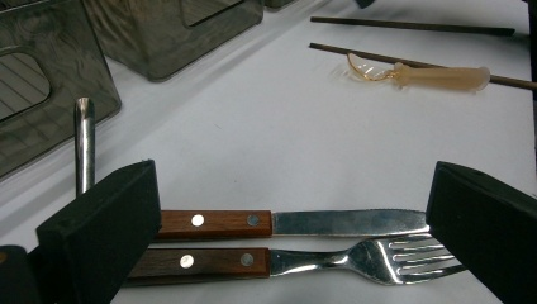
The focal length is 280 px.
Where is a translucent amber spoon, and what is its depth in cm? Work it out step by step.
Pixel: (418, 75)
Opposite edges: (351, 67), (488, 81)
Span in the image = sqrt((488 - 351)**2 + (81 - 67)**2) = 138 px
Real span ~ 11.9 cm
Distance = focal length * real span / span in the image = 280 * 11.9 / 138 = 24.1 cm
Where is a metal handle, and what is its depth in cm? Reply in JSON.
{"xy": [82, 146], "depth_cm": 14.2}
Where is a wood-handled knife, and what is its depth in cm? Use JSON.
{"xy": [285, 223], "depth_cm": 14.3}
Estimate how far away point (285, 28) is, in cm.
29.1
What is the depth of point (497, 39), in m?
0.327
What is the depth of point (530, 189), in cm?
18.0
